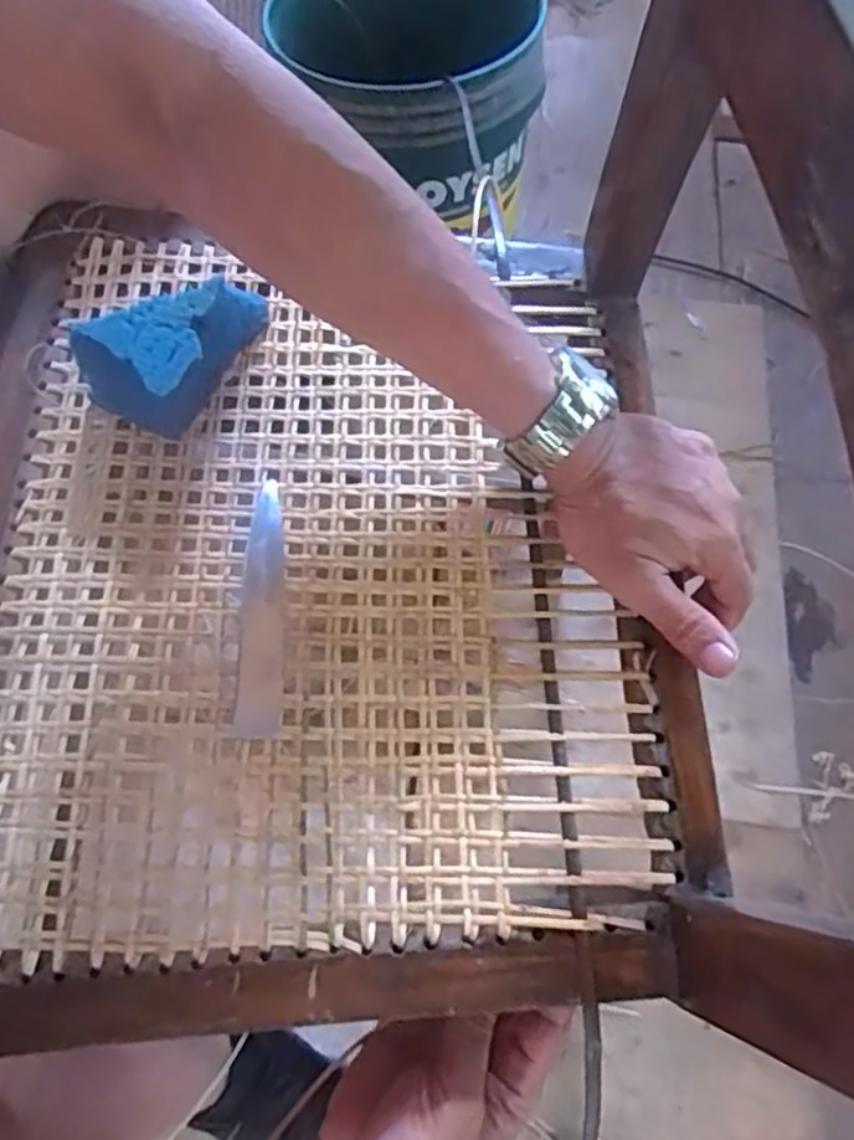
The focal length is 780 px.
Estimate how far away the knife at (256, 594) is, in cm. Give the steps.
Edge pixels: (274, 480), (256, 741)
Actual size across the line of sight: about 13.7 cm
Size in pixels = sqrt((274 - 256)^2 + (741 - 480)^2) = 262 px
Distance = focal length * actual size / size in pixels = 780 * 13.7 / 262 = 40.8 cm
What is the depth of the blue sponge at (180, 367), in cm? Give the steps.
Edge pixels: (80, 379), (268, 313)
Actual size across the line of sight: about 11.0 cm
Size in pixels = sqrt((268 - 80)^2 + (379 - 313)^2) = 199 px
Distance = focal length * actual size / size in pixels = 780 * 11.0 / 199 = 43.1 cm
